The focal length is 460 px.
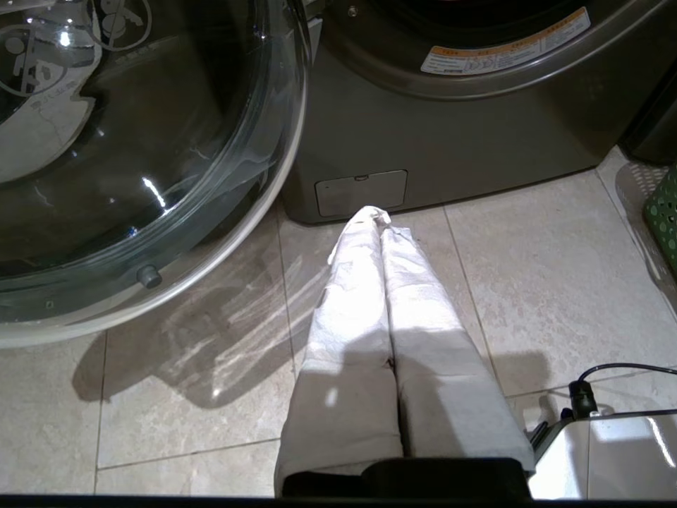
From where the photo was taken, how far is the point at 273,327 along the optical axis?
819mm

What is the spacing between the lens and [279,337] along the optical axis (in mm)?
810

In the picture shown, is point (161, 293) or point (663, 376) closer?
point (161, 293)

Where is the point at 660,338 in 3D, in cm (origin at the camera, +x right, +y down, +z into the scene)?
(55.3, 14.5, 77.7)

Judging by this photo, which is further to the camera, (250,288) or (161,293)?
(250,288)

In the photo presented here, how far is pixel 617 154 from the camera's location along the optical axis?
0.96m

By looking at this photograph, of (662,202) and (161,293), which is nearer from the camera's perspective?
(161,293)

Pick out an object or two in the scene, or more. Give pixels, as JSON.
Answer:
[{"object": "open door", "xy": [62, 142]}]

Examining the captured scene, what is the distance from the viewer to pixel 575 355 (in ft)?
2.53

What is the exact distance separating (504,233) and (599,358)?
0.28 m

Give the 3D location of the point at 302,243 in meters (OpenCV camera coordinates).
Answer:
(-0.070, -0.020, 0.896)

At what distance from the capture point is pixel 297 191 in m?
0.80

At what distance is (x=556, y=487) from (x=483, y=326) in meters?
0.35

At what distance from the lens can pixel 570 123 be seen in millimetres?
779

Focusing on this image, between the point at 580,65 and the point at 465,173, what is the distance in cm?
24.4

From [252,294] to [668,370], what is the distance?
2.383ft

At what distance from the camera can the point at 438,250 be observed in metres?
0.88

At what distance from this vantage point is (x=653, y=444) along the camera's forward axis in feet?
1.57
